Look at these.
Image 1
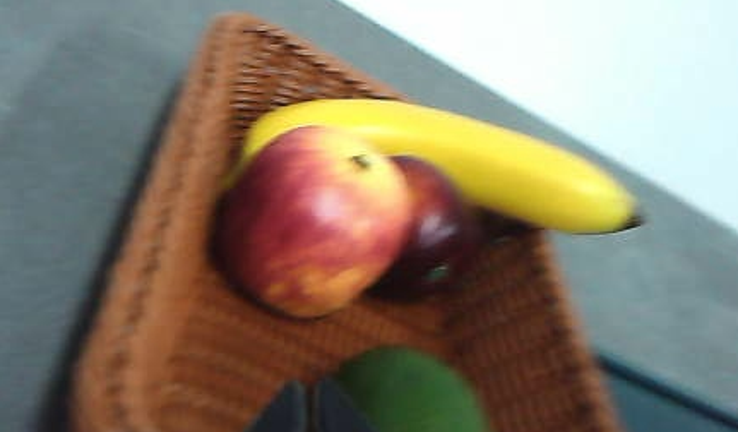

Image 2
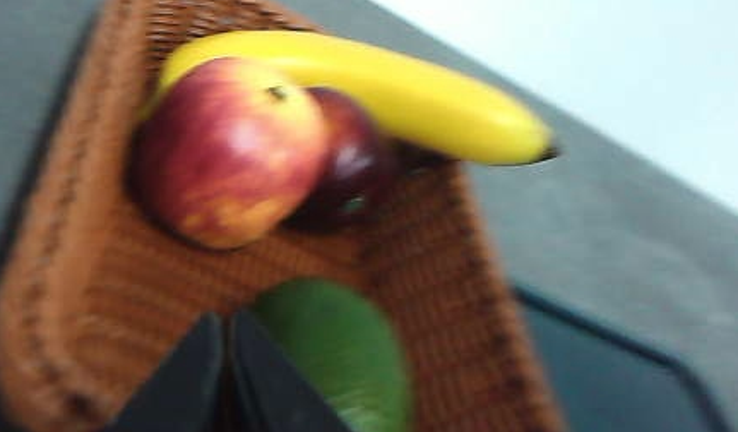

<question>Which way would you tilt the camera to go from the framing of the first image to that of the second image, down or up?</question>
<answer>Down</answer>
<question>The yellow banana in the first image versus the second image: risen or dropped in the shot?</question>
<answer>Dropped</answer>
